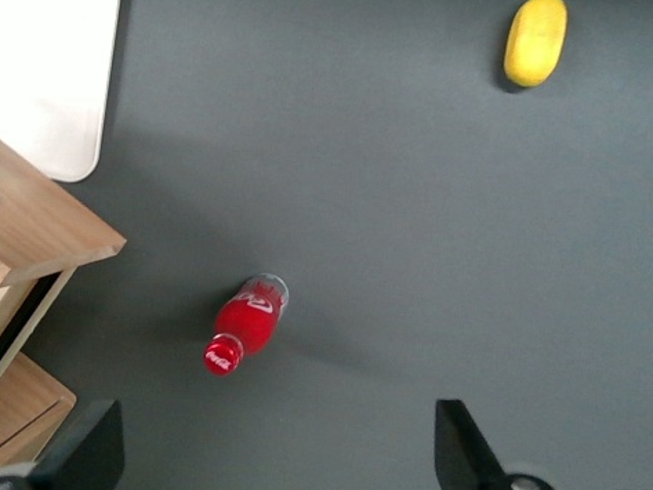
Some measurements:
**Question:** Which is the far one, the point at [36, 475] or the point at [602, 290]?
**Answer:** The point at [602, 290]

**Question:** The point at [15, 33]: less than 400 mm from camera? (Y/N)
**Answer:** N

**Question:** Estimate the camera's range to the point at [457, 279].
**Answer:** Roughly 591 mm

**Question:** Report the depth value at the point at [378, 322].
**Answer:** Roughly 604 mm

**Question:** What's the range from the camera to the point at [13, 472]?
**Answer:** Roughly 105 mm

